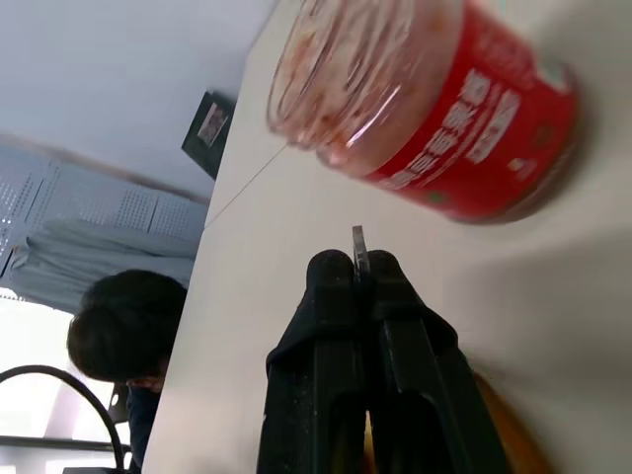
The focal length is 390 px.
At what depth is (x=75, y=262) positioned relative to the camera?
1286mm

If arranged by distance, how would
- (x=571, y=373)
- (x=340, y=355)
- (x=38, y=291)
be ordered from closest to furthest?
(x=340, y=355), (x=571, y=373), (x=38, y=291)

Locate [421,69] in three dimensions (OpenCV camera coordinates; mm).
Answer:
(29, -44, 102)

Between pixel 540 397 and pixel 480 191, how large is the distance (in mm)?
62

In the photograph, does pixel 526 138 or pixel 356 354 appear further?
pixel 526 138

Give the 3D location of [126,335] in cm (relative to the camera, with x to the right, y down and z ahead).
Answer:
(-37.9, 20.4, 80.0)

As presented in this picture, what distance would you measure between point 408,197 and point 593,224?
2.09 inches

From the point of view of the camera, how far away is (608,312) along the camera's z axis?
99 millimetres

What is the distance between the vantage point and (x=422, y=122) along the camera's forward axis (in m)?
0.106

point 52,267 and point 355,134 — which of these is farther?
point 52,267

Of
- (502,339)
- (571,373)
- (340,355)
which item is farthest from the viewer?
(502,339)

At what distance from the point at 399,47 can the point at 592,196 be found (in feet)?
0.229

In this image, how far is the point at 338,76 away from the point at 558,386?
101 millimetres

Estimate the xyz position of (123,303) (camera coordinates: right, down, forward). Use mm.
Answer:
(-392, 142, 816)

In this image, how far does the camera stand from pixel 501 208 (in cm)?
12.9

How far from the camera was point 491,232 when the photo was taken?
0.455 feet

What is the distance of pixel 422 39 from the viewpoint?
0.103 m

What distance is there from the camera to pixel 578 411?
0.323ft

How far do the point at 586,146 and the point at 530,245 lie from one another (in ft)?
0.110

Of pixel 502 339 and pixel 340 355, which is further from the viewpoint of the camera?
pixel 502 339

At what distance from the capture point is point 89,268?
1.297 meters

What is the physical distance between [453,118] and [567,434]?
88 mm

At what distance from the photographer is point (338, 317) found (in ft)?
0.225
